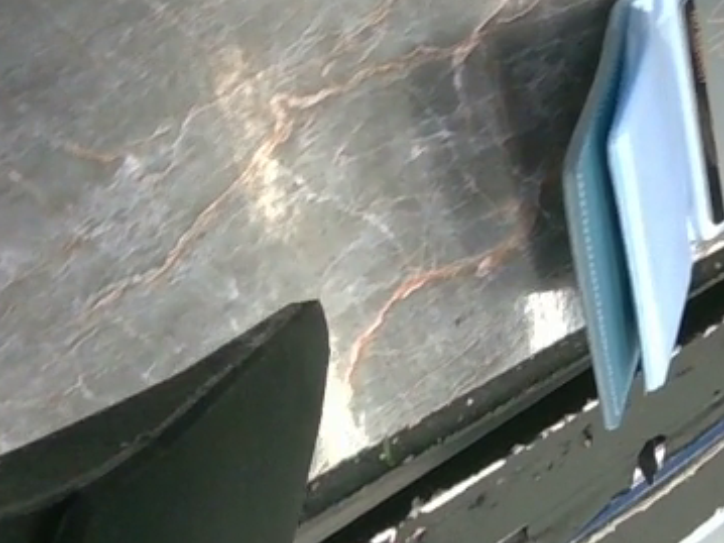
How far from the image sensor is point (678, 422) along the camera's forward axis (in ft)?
1.14

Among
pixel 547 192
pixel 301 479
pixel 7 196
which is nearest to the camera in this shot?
pixel 301 479

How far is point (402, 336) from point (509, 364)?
0.151 feet

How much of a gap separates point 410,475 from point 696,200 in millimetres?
130

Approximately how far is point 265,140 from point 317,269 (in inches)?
1.52

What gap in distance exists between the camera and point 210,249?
213mm

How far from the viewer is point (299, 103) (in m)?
0.21

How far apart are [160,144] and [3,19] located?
0.04 meters

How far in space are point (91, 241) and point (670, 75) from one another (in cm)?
15.6

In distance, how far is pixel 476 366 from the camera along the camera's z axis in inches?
10.73

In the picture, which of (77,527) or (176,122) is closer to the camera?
(77,527)

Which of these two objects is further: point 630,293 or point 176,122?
point 630,293

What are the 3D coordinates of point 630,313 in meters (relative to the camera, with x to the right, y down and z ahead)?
(0.073, 0.012, 0.232)

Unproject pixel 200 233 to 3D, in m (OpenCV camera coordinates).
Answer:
(-0.035, -0.009, 0.210)

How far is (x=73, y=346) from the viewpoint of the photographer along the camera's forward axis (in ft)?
0.68

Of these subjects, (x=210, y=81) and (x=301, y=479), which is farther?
(x=210, y=81)

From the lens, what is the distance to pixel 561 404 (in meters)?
0.31

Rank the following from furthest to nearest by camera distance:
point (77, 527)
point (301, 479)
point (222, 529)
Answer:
point (301, 479)
point (222, 529)
point (77, 527)

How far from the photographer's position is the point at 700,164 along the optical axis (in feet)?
0.87

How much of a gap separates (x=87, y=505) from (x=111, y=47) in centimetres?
12.5

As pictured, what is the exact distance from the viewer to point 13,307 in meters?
0.20

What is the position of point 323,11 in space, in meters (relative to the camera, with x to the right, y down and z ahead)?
(-0.008, -0.058, 0.198)

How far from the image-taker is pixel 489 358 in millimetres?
274
